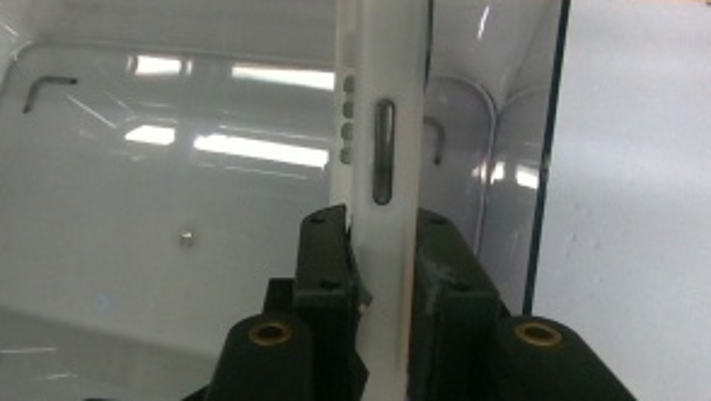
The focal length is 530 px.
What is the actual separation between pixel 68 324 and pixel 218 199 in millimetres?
81

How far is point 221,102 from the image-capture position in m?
0.223

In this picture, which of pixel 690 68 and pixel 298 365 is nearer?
pixel 298 365

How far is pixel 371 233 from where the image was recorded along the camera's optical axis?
80 millimetres

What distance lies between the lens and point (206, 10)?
0.770 feet

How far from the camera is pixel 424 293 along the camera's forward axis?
0.080 meters

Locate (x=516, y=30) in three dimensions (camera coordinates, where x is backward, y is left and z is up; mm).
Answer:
(-215, -63, 67)

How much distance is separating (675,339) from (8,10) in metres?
0.318

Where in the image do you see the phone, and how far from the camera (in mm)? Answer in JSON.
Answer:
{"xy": [385, 117], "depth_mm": 73}

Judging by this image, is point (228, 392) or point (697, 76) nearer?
point (228, 392)

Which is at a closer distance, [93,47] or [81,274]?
[81,274]

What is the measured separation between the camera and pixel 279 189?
0.211m

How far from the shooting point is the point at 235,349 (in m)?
0.068

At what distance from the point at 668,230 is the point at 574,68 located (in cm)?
6.9

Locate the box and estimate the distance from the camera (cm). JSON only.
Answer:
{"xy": [172, 235], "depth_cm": 21.1}

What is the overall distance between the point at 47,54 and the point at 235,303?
0.152 meters

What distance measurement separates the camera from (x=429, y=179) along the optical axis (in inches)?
8.05

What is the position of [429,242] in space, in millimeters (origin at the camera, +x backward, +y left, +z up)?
(-92, -13, -7)

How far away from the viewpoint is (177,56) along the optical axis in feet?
0.758
